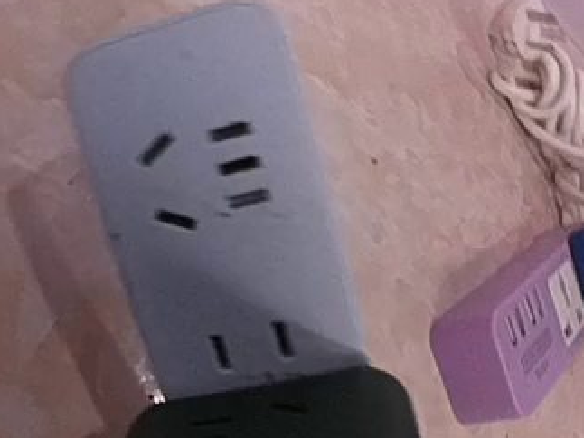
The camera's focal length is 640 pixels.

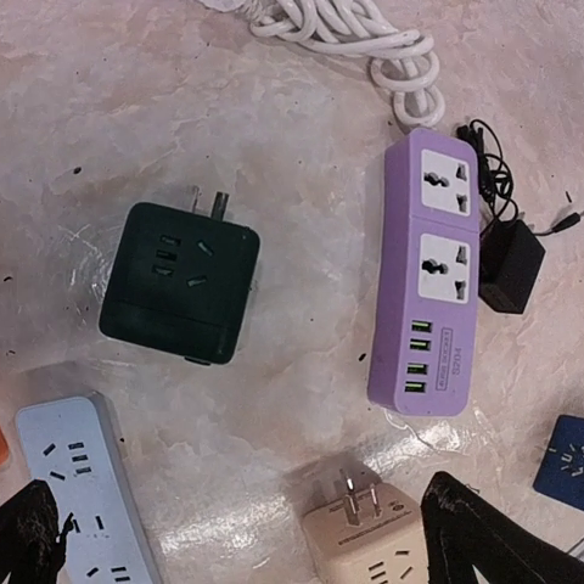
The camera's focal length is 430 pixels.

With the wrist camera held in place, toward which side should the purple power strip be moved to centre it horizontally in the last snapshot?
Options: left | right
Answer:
left
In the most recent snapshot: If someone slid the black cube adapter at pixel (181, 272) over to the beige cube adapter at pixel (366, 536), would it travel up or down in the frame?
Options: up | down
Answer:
down
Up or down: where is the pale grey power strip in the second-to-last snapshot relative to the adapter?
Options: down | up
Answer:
up
